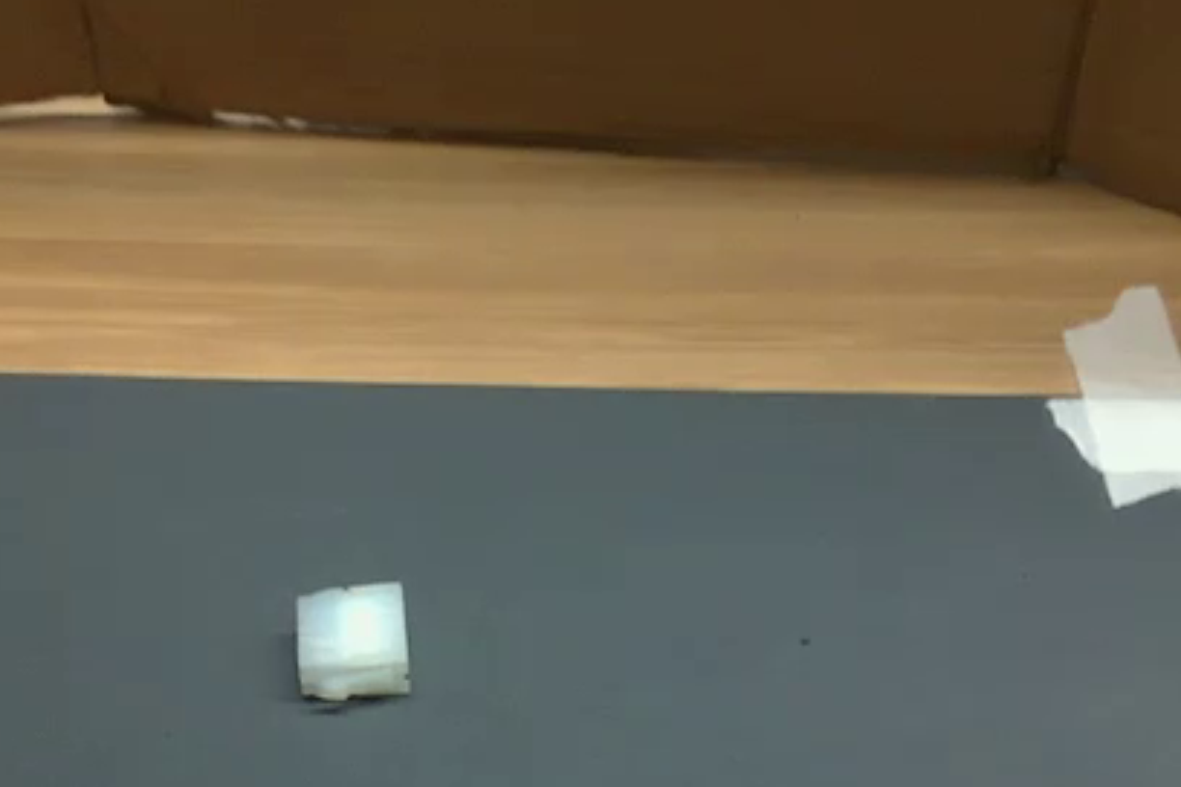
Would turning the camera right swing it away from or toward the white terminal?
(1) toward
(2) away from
2
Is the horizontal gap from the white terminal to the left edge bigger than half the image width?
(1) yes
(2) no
2
